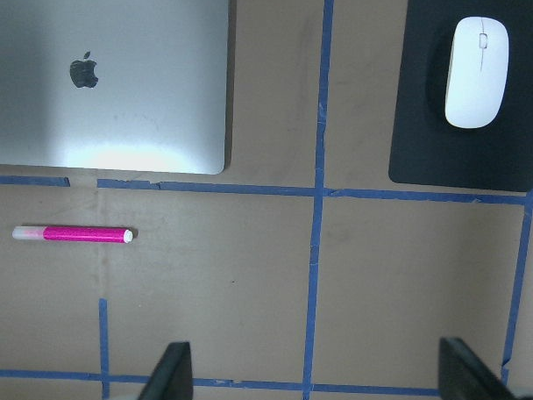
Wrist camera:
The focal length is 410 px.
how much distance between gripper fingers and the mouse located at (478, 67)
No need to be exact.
0.37 m
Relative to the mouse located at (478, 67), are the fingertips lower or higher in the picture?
lower
